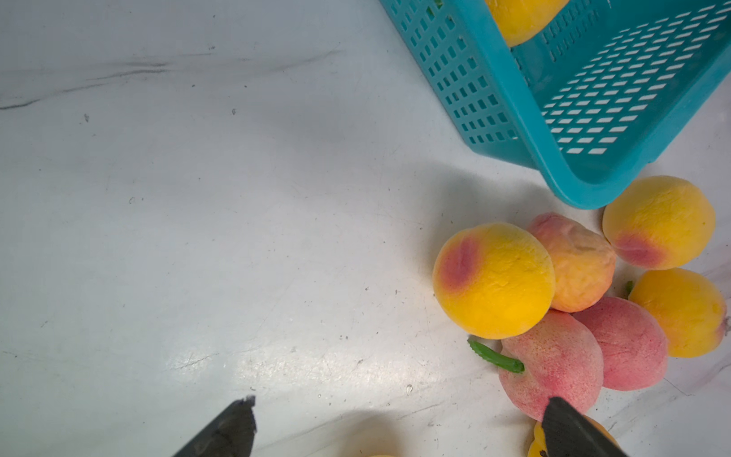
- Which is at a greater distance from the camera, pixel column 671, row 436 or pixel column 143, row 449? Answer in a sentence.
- Pixel column 671, row 436 is more distant.
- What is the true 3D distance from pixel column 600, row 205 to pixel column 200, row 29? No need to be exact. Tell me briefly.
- Just about 24 cm.
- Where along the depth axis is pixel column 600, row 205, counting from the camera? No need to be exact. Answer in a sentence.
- That's 15 cm.
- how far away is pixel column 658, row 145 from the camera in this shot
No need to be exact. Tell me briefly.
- Roughly 16 cm.
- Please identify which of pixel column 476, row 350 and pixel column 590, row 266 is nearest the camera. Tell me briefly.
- Should be pixel column 590, row 266.
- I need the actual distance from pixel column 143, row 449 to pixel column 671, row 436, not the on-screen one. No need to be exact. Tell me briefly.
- approx 57 cm
